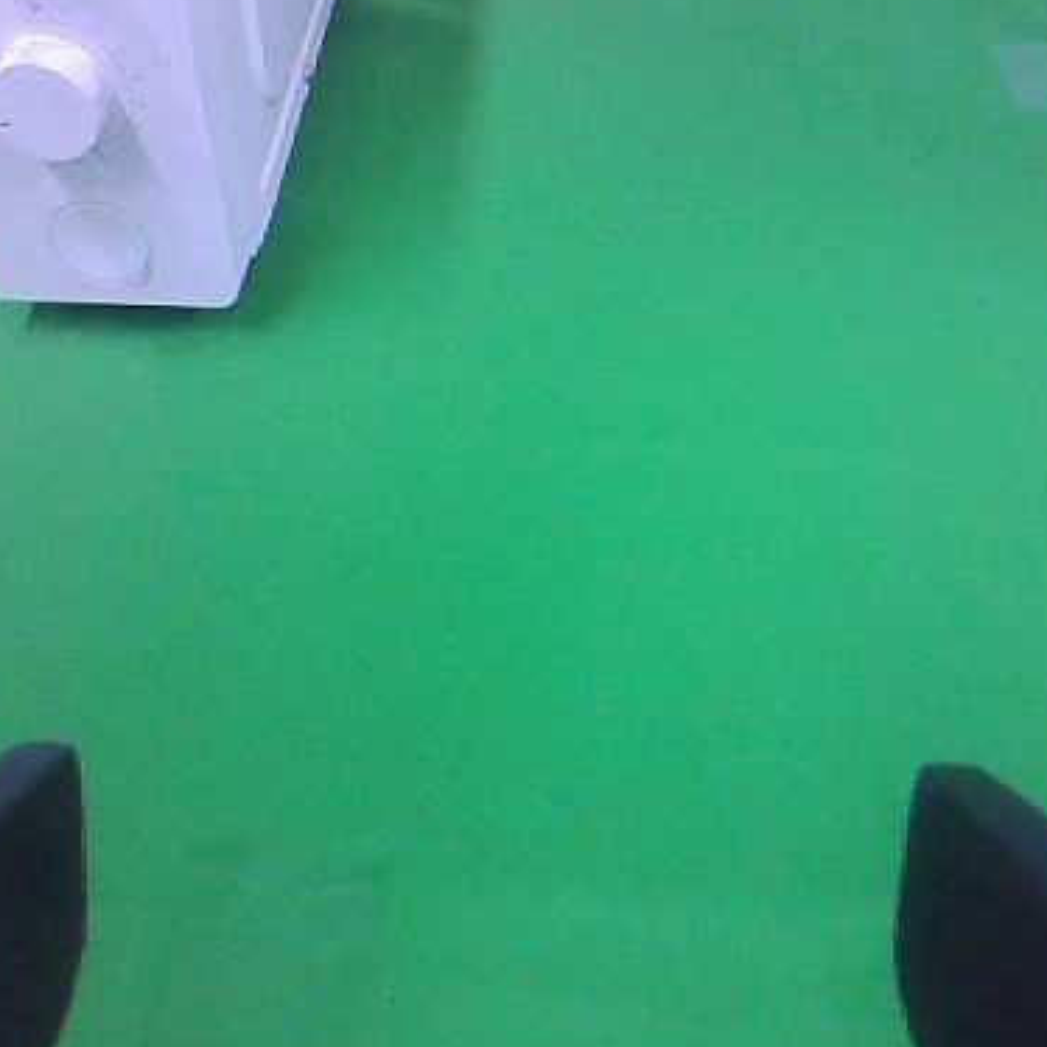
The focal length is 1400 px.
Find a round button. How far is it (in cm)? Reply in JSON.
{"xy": [48, 96], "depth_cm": 44.1}
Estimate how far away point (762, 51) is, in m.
0.674
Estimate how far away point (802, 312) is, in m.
0.547
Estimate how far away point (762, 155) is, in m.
0.616
